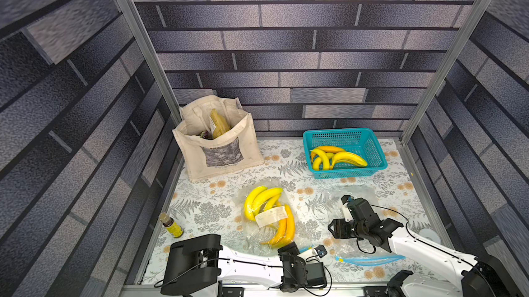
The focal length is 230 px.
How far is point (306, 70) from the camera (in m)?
0.98
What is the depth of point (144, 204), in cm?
88.7
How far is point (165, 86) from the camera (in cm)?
99.3
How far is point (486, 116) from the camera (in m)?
0.76
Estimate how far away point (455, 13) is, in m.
0.81
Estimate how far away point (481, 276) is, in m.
0.42
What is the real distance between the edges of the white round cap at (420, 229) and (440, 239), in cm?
7.3
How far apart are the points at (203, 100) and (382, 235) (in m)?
0.92
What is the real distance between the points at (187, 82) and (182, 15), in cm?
27.4
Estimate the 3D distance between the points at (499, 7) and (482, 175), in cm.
54.1
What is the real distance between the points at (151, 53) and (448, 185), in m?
1.31
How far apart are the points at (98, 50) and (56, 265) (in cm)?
58.9
